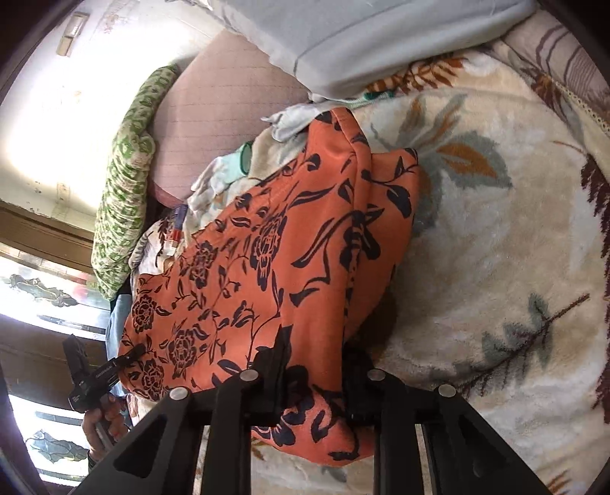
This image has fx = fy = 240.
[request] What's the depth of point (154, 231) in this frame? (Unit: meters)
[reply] Its depth is about 0.527m.
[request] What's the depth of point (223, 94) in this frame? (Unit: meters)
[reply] Its depth is about 0.301m.
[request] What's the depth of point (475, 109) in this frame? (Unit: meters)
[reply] Its depth is about 0.138m.
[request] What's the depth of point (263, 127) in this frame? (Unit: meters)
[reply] Its depth is about 0.337m.
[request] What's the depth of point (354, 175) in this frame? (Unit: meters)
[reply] Its depth is about 0.128m.
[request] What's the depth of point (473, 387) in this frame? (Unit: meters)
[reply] Its depth is about 0.116m.
